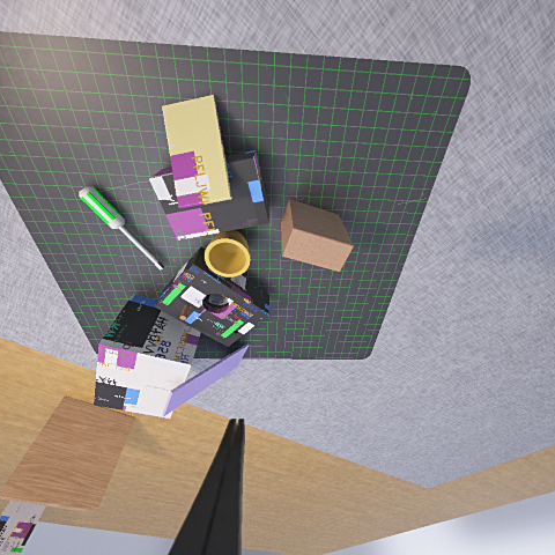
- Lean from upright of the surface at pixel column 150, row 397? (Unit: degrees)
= 90
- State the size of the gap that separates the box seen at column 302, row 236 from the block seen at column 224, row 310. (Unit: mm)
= 92
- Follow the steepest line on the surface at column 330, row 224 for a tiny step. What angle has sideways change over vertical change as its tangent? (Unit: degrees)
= 0
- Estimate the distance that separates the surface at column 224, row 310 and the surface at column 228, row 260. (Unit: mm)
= 67
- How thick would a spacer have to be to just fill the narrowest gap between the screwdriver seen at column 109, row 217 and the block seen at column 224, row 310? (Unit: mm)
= 18
